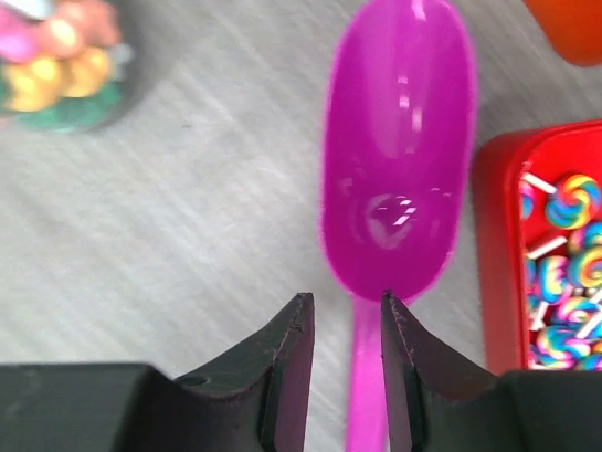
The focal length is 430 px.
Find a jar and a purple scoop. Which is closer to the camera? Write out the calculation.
Jar: at (64, 51), depth ≈ 15.3 cm
Purple scoop: at (401, 112), depth ≈ 17.3 cm
Depths: 15.3 < 17.3
Answer: jar
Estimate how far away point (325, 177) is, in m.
0.178
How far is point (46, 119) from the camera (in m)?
0.169
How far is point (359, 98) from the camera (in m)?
0.169
